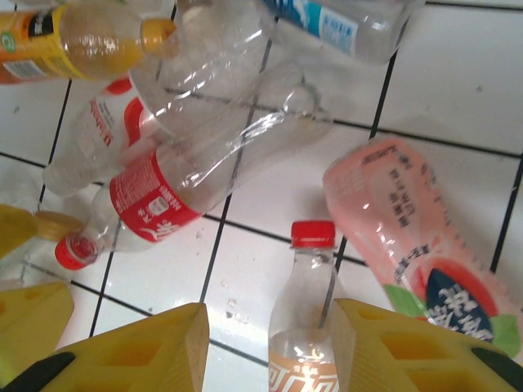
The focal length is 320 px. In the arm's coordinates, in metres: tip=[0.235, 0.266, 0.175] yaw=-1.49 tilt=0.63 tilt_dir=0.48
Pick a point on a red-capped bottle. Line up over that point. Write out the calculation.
Red-capped bottle: pixel (308, 302)
Spot straight below the gripper: (323, 267)
Error right in the image ≈ -0.012 m
Error up in the image ≈ -0.025 m
Image right, in the arm's axes = (cos(yaw), sin(yaw)) = (cos(-1.49), sin(-1.49)) = (0.081, -0.997)
Image up, in the arm's axes = (-sin(yaw), cos(yaw)) = (0.997, 0.081)
Move = error right * image right + error up * image up = -0.012 * (0.081, -0.997) + (-0.025) * (0.997, 0.081) = (-0.026, 0.010) m
Target = tip + move = (0.235, 0.266) + (-0.026, 0.010) = (0.209, 0.276) m
Distance to move = sqrt((-0.026)^2 + 0.010^2) = 0.028 m
Lined up already (within 0.02 m)? 0.028 >= 0.02, so no
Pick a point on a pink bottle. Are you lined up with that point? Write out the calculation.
Pink bottle: pixel (409, 237)
Spot straight below the gripper: (323, 267)
Error right in the image ≈ 0.053 m
Error up in the image ≈ 0.022 m
Image right, in the arm's axes = (cos(yaw), sin(yaw)) = (cos(-1.49), sin(-1.49)) = (0.081, -0.997)
Image up, in the arm's axes = (-sin(yaw), cos(yaw)) = (0.997, 0.081)
Move = error right * image right + error up * image up = 0.053 * (0.081, -0.997) + 0.022 * (0.997, 0.081) = (0.026, -0.051) m
Target = tip + move = (0.235, 0.266) + (0.026, -0.051) = (0.261, 0.215) m
Distance to move = sqrt(0.026^2 + (-0.051)^2) = 0.057 m
Lined up (within 0.02 m)? 0.057 >= 0.02, so no
